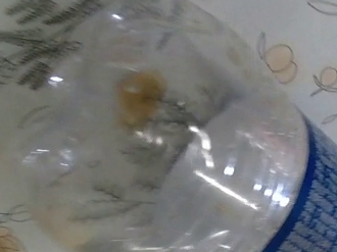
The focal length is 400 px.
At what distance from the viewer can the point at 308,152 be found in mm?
89

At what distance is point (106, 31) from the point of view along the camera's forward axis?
11.8cm

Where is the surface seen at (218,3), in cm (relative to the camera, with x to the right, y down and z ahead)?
(1.5, -3.6, 12.0)

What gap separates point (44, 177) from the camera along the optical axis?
131 mm

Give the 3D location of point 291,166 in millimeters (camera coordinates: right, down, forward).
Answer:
(28, 9, 86)

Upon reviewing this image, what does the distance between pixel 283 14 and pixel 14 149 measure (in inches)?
3.62

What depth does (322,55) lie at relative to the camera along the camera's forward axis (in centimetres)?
13.0

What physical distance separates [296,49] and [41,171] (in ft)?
0.297

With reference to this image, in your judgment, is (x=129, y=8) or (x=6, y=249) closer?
(x=129, y=8)

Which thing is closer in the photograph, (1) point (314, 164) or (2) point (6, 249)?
(1) point (314, 164)

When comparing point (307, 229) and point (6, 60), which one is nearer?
point (307, 229)

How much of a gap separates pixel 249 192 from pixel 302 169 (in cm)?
1.3

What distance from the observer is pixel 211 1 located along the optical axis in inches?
4.69

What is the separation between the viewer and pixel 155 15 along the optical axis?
116mm

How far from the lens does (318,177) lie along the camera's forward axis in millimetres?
87

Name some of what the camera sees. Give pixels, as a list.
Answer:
- clear bottle [228,209]

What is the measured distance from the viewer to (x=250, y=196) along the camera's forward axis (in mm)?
85
